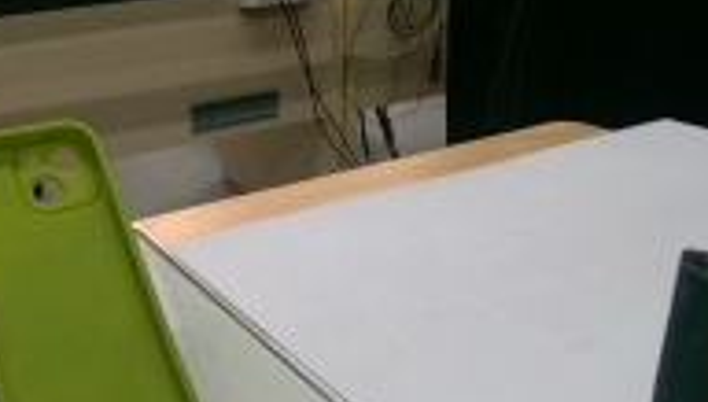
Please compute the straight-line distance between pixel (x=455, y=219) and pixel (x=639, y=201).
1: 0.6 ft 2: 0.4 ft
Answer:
2
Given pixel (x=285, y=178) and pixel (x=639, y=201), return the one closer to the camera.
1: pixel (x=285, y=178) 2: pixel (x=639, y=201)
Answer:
2
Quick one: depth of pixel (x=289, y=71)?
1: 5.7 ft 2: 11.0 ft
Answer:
1
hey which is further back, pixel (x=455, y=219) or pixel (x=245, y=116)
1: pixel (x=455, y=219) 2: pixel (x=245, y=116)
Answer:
2
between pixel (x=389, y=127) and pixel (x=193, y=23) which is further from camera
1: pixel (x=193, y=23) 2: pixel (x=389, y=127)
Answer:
2
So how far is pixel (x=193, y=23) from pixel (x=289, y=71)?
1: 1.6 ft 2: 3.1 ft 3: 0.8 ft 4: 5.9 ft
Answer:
3
